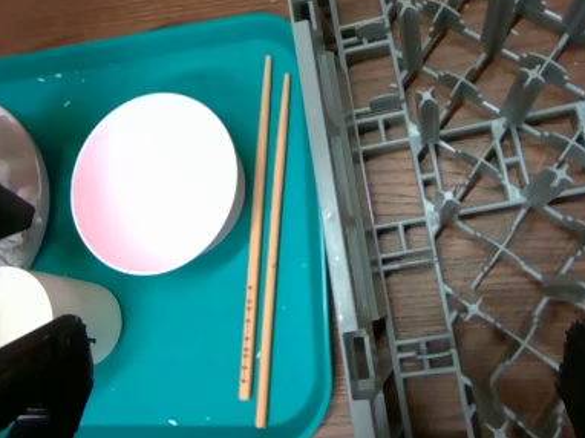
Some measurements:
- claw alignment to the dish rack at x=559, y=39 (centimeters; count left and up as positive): [-16, 1]
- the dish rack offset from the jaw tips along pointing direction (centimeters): 27
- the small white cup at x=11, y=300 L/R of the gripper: left
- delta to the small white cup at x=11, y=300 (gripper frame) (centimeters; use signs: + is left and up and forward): [18, -12, 16]
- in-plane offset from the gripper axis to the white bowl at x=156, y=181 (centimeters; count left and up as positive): [12, -9]
